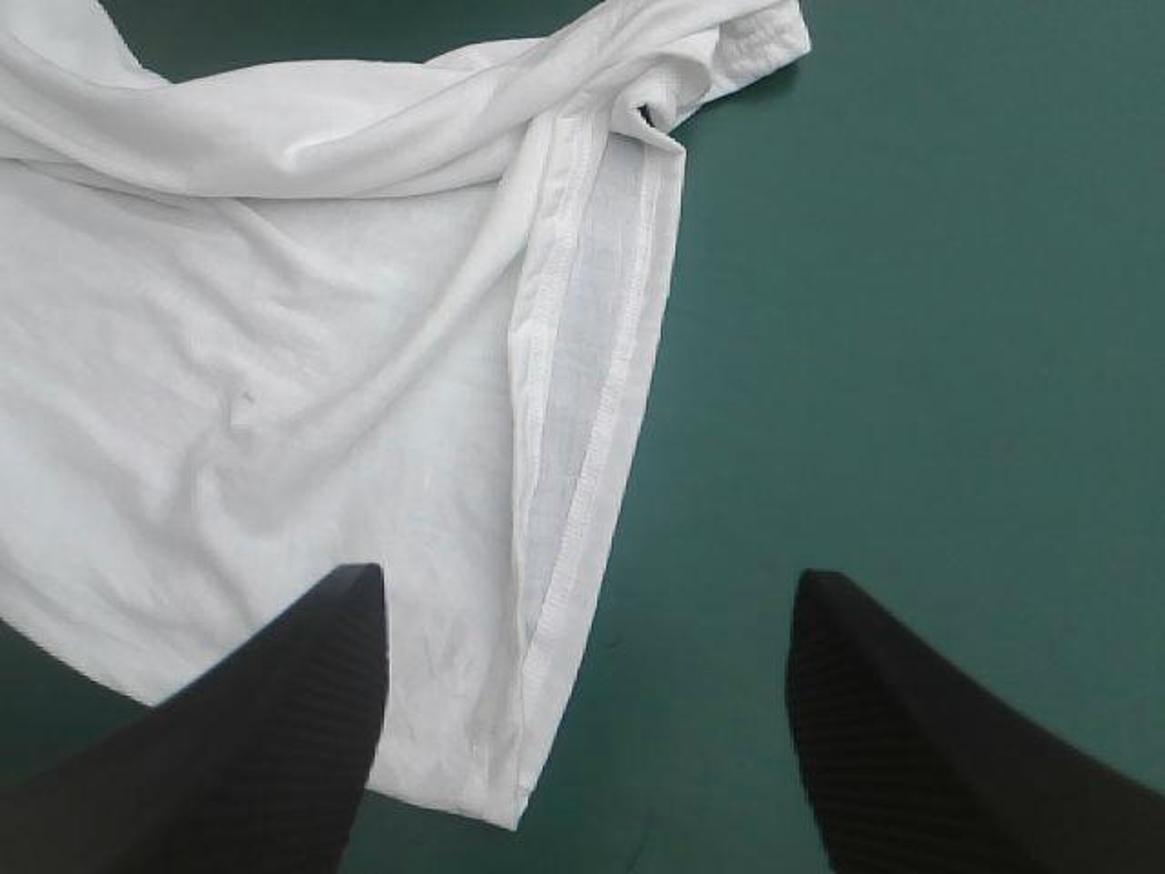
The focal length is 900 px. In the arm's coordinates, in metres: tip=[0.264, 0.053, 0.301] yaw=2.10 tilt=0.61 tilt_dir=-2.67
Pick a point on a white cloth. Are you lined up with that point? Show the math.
White cloth: pixel (334, 308)
Where the gripper would land if it went straight down: (554, 625)
Gap right in the image: about -0.089 m
Gap up in the image: about 0.118 m
Image right, in the arm's axes = (cos(yaw), sin(yaw)) = (cos(2.10), sin(2.10)) = (-0.505, 0.863)
Image up, in the arm's axes = (-sin(yaw), cos(yaw)) = (-0.863, -0.505)
Move = gap right * image right + gap up * image up = -0.089 * (-0.505, 0.863) + 0.118 * (-0.863, -0.505) = (-0.057, -0.136) m
Goal = tip + move = (0.264, 0.053) + (-0.057, -0.136) = (0.207, -0.083) m
Distance to move = sqrt((-0.057)^2 + (-0.136)^2) = 0.147 m
Lined up (within 0.02 m)? 0.147 >= 0.02, so no
